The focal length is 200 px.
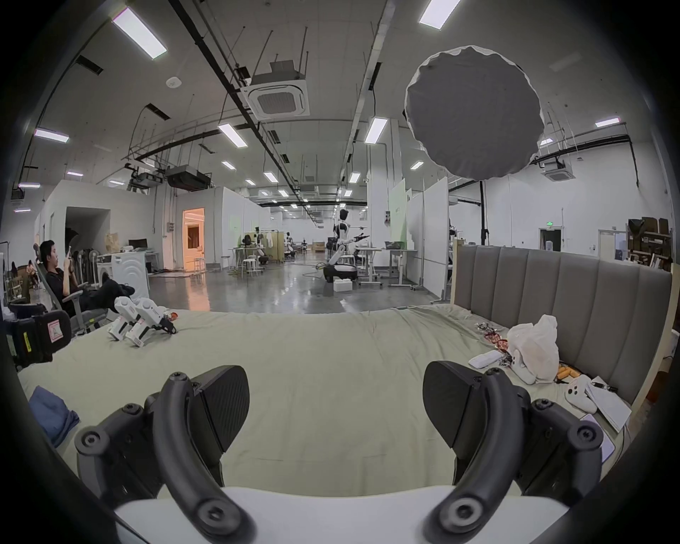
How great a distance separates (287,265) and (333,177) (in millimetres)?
3995

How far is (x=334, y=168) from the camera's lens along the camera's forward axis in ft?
23.963

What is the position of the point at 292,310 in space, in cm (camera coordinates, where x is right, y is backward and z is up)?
(-64.9, -263.5, -50.4)

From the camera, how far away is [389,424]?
0.326m

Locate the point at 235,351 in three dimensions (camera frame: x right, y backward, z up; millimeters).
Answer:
(-357, -594, -269)

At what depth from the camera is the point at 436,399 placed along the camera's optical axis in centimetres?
8.4

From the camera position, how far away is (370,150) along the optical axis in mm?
5565

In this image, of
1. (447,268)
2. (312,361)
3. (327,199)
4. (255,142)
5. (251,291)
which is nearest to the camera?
(312,361)

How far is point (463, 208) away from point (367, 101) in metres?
6.028

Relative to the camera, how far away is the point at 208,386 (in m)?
0.065

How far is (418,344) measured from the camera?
0.654 meters

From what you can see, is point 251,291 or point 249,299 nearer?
point 249,299

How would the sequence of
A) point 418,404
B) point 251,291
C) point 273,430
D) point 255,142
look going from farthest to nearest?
point 255,142
point 251,291
point 418,404
point 273,430

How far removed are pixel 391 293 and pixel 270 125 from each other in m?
6.254

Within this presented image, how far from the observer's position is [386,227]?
5720 millimetres

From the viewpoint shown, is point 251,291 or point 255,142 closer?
point 251,291

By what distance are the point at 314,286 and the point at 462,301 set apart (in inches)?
125.67

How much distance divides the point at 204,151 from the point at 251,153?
69.22 inches

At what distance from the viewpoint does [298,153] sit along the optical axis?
665.1 cm

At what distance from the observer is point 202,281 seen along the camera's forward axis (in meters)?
4.322

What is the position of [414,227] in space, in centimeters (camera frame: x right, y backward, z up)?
(145.2, -372.2, 88.5)

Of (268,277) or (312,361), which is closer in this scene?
(312,361)

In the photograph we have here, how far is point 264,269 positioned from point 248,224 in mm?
2193
